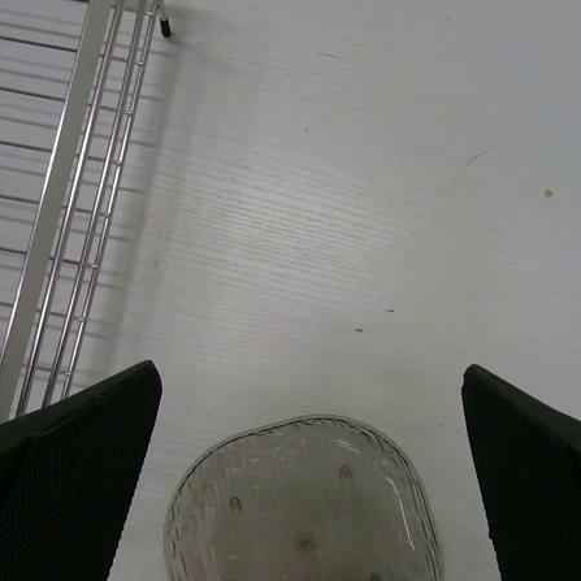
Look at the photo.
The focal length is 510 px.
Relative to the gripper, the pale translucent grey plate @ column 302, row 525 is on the left.
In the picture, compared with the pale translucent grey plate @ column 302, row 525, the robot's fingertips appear higher.
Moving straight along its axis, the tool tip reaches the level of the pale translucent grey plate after 1.1 cm.
